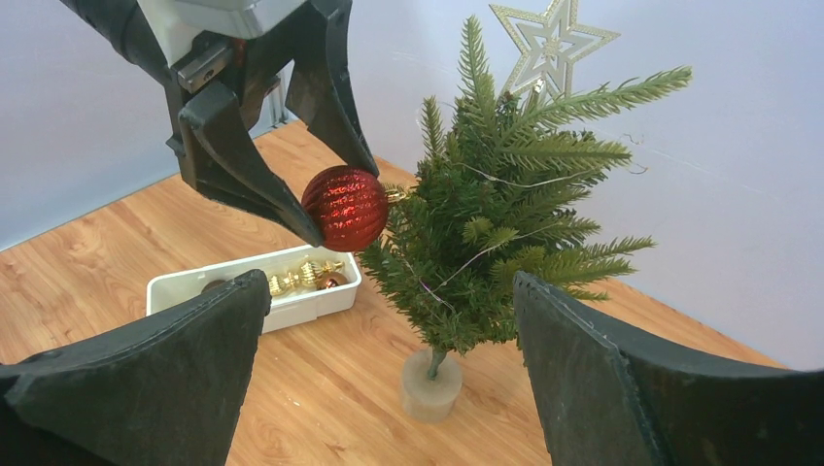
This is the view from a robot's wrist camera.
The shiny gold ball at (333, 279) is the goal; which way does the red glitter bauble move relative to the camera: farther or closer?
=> farther
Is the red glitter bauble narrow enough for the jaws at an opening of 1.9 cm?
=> no
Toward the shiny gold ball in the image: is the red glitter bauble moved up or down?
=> down
